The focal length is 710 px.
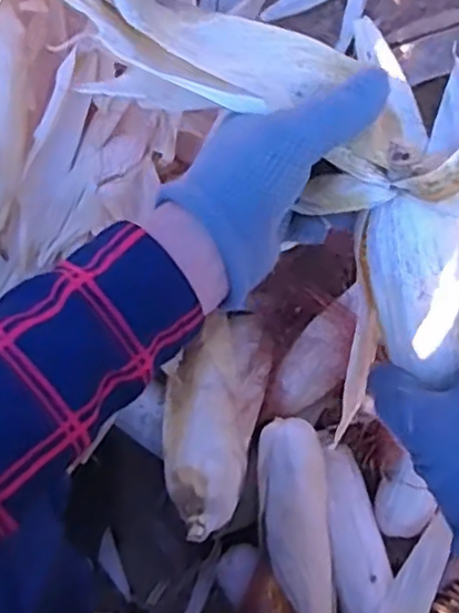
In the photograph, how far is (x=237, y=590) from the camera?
0.649 meters

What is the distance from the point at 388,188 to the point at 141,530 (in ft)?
1.625

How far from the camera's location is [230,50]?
36.6cm

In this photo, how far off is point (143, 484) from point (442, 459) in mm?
429

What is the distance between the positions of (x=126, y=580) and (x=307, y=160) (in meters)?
0.529

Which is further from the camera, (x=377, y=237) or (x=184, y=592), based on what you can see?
(x=184, y=592)

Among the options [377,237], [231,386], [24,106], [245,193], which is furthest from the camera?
[231,386]

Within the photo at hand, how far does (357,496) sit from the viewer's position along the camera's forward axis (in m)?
0.649

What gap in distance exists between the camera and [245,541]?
678mm

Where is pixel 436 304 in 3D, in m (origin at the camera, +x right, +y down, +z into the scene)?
(0.103, -0.001, 0.351)

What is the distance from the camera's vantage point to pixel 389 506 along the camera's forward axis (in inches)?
26.61

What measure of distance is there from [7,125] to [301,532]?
420 millimetres

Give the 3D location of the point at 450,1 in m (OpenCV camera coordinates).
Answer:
(0.213, -0.294, 0.660)

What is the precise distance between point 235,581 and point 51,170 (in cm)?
40.1

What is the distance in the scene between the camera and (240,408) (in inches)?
25.26

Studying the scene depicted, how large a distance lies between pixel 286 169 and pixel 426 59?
1.286 ft

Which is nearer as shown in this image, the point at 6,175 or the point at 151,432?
the point at 6,175

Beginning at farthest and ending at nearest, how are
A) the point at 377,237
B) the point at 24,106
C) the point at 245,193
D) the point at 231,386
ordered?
the point at 231,386, the point at 24,106, the point at 377,237, the point at 245,193

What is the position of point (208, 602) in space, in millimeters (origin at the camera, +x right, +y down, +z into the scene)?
(-18, 280, 697)

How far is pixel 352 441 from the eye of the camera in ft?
2.233

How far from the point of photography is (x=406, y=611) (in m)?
0.634

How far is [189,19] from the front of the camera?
384mm
